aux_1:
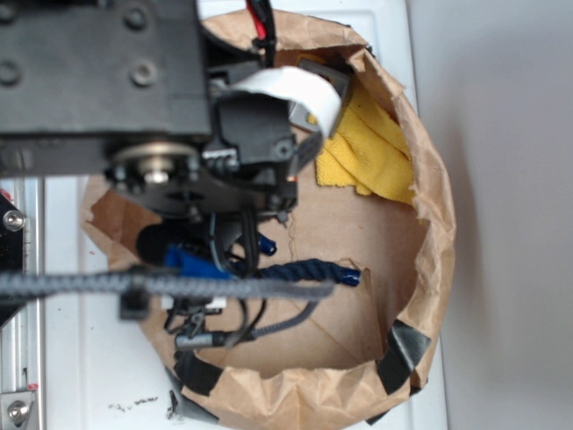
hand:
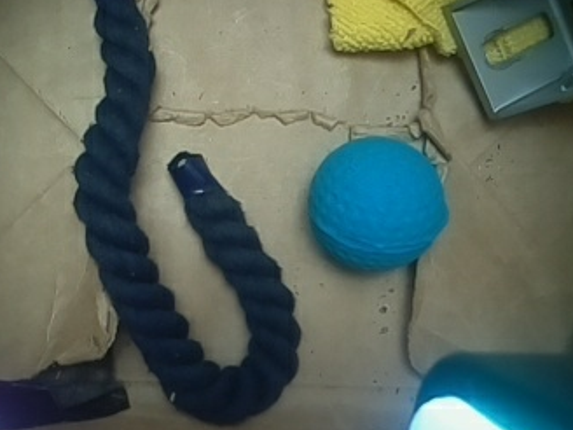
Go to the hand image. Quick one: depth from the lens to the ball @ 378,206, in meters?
0.176
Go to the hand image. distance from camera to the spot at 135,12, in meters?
0.194
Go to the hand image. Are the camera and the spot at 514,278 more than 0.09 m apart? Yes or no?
Yes.
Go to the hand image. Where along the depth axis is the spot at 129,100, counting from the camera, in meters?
0.190
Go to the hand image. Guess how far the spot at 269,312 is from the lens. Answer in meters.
0.191
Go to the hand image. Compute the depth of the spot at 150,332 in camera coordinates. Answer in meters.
0.183
